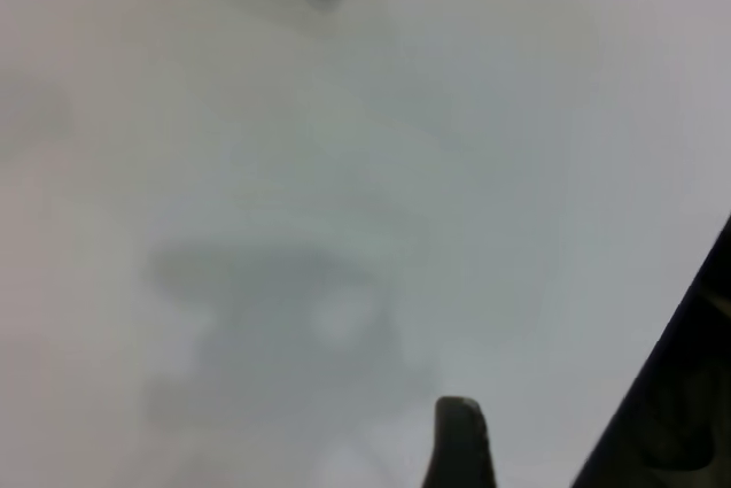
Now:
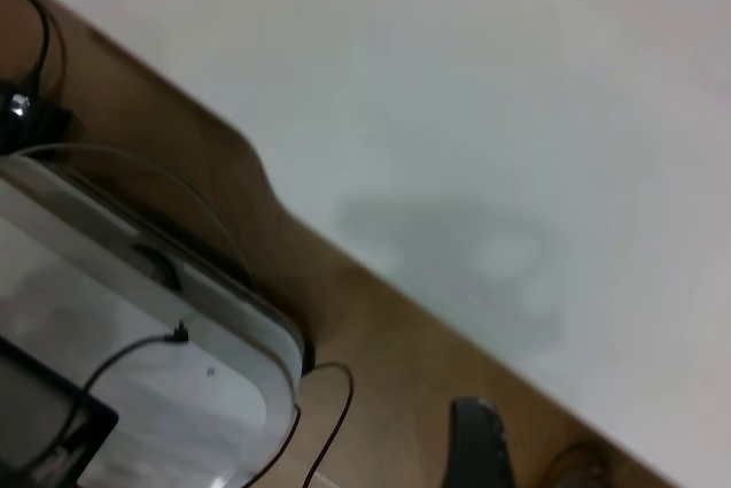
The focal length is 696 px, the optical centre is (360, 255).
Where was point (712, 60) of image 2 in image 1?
[348, 182]
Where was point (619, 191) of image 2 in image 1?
[246, 335]
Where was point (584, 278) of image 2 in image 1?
[205, 446]
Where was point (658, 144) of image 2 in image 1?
[290, 278]
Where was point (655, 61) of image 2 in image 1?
[284, 181]
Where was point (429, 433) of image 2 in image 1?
out of view
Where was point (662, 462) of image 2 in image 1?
out of view
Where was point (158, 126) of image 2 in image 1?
out of view
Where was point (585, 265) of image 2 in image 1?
[207, 429]
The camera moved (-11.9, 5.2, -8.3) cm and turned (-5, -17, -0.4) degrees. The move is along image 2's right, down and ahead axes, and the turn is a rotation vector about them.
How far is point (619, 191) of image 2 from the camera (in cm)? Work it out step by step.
Same point in image 1: (246, 335)
Lens distortion: small
Corrected for the turn = (246, 335) rotated by (5, 17, 0.4) degrees = (454, 273)
Disparity in x = 454 − 619 = -165 px
Pixels from centre = 454 − 360 = 94 px
Depth = (focal length × move right − pixels from centre × move ahead) / disparity = (696 × (-11.9) − 94 × (-8.3)) / (-165) = (-8282.4 − (-780.2)) / (-165) = -7502.2 / (-165) = 45.5 cm
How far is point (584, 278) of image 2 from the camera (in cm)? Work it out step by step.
Same point in image 1: (205, 446)
Lens distortion: small
Corrected for the turn = (205, 446) rotated by (5, 17, 0.4) degrees = (414, 378)
Disparity in x = 414 − 584 = -170 px
Pixels from centre = 414 − 360 = 54 px
Depth = (focal length × move right − pixels from centre × move ahead) / disparity = (696 × (-11.9) − 54 × (-8.3)) / (-170) = (-8282.4 − (-448.2)) / (-170) = -7834.2 / (-170) = 46.1 cm
